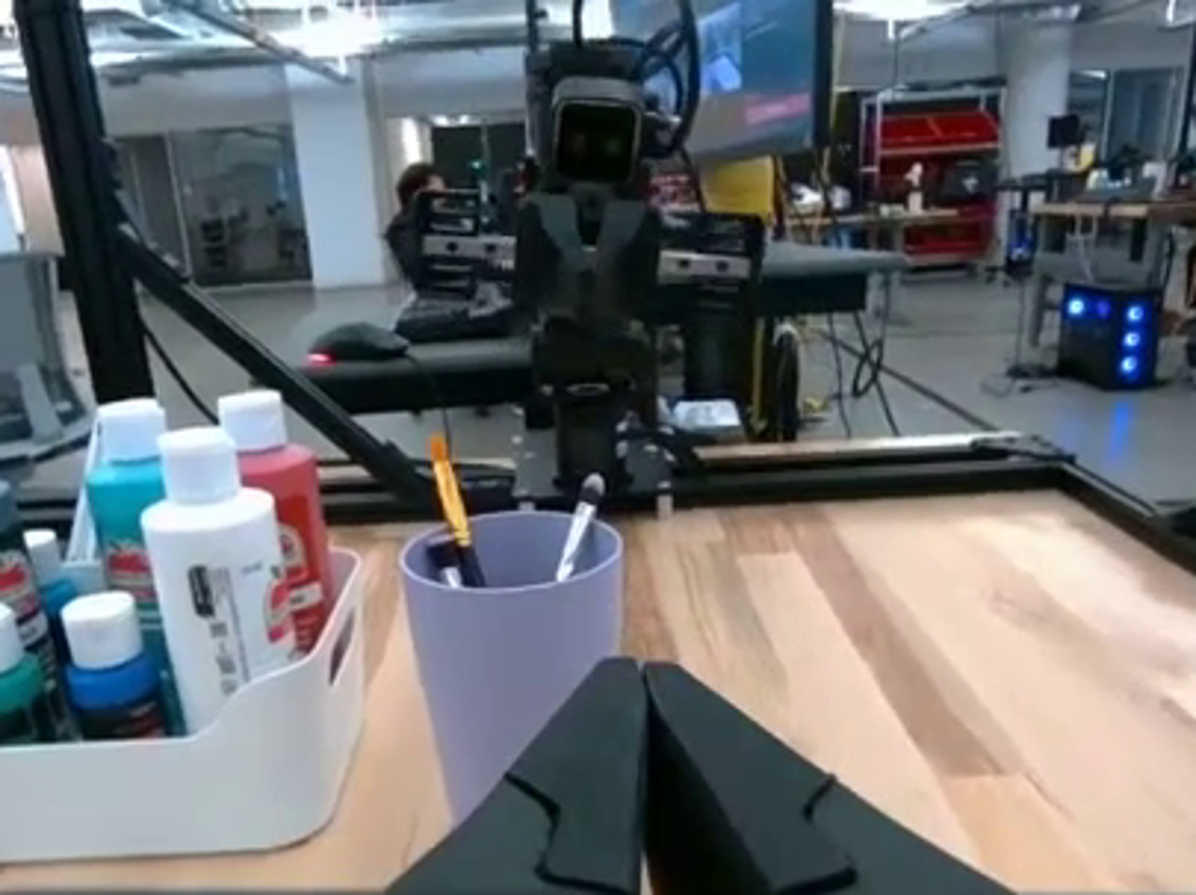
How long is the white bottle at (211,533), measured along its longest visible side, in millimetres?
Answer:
96 mm
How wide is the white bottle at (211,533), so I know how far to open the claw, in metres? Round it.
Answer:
0.05 m
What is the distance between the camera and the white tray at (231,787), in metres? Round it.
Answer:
0.37 m
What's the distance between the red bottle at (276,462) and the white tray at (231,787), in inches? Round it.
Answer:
5 in
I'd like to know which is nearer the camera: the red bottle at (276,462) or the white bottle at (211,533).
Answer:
the white bottle
